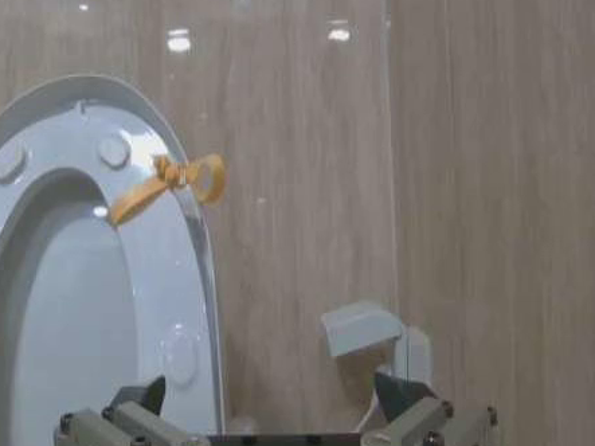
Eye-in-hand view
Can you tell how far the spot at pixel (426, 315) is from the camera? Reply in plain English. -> 69.6 centimeters from the camera.
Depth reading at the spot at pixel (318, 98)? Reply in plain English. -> Around 81.8 centimeters.
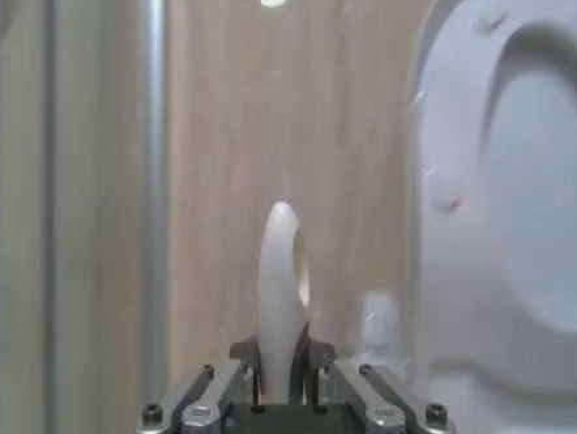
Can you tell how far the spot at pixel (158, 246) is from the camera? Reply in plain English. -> 84.2 centimeters from the camera.
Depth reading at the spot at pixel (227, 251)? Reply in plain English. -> Around 84.2 centimeters.
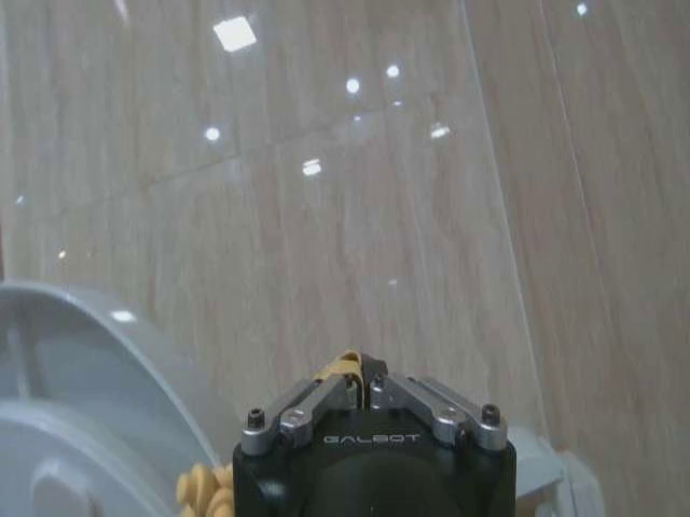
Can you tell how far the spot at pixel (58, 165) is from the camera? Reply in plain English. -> 79.6 centimeters from the camera.
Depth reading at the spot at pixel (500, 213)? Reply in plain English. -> Around 64.6 centimeters.
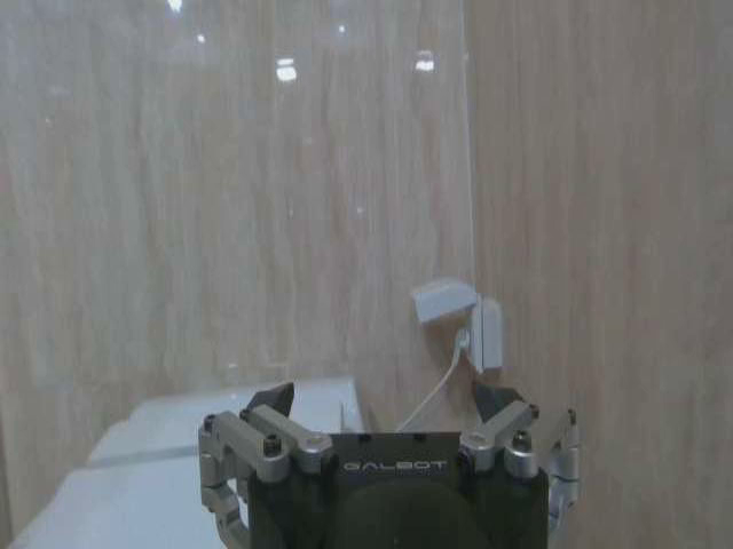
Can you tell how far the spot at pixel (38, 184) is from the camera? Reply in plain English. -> 79.3 centimeters from the camera.
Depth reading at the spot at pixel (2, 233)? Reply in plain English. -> Around 79.1 centimeters.
